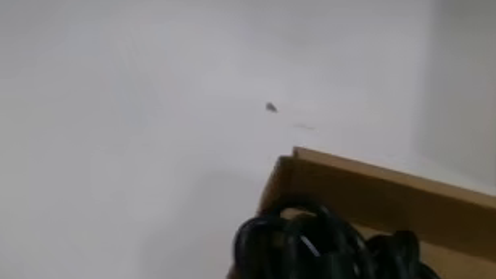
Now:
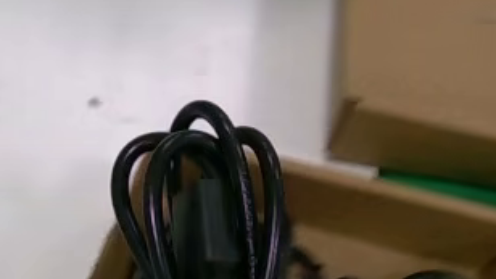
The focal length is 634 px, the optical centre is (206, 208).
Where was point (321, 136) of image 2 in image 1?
[493, 159]
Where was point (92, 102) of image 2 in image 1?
[266, 108]
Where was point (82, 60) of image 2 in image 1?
[258, 68]
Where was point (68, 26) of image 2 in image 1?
[245, 34]
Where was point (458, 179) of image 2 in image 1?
out of view
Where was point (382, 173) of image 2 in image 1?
out of view
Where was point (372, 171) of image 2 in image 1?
out of view
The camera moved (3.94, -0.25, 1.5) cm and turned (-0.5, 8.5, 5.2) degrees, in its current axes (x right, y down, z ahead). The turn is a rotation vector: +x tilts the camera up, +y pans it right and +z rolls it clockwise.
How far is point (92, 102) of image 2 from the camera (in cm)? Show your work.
Same point in image 1: (266, 108)
Lens distortion: small
Without the rotation = (266, 108) rotated by (0.5, -8.5, -5.2) degrees = (162, 102)
Disparity in x = 162 - 92 = 70 px
Pixels from centre = 162 - 206 = -44 px
Depth = (focal length * move right - pixels from centre * move ahead) / disparity = (634 * 3.94 - (-44) * 1.5) / 70 = (2497.96 - (-66)) / 70 = 2563.96 / 70 = 36.6 cm
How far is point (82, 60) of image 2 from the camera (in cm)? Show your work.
Same point in image 1: (258, 68)
Lens distortion: small
Without the rotation = (258, 68) rotated by (0.5, -8.5, -5.2) degrees = (151, 62)
Disparity in x = 151 - 82 = 69 px
Pixels from centre = 151 - 206 = -55 px
Depth = (focal length * move right - pixels from centre * move ahead) / disparity = (634 * 3.94 - (-55) * 1.5) / 69 = (2497.96 - (-82.5)) / 69 = 2580.46 / 69 = 37.4 cm
